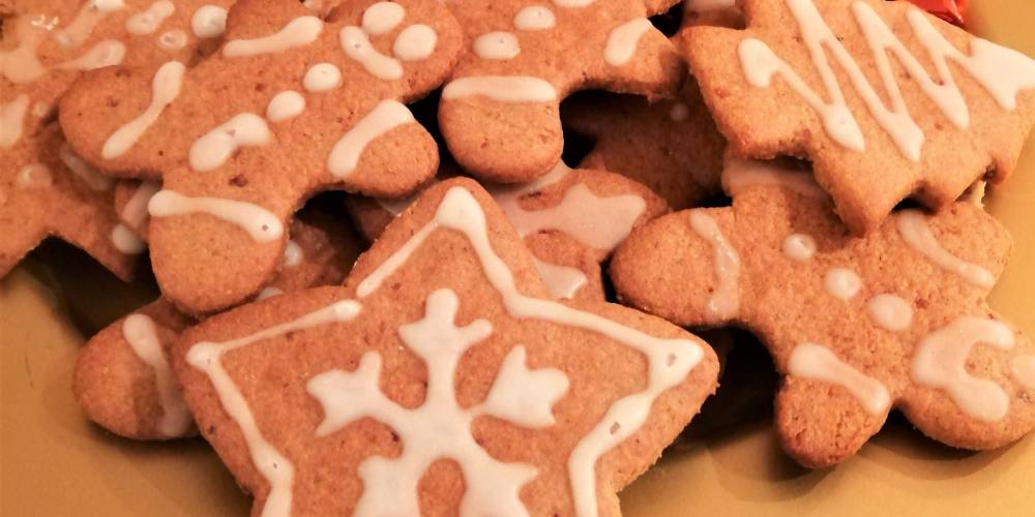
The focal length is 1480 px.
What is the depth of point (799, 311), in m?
0.210
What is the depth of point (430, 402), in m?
0.196
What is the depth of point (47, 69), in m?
0.232
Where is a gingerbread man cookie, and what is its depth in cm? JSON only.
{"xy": [152, 332], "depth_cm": 21.1}
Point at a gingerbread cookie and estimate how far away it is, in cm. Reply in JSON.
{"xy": [553, 221], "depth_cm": 21.9}
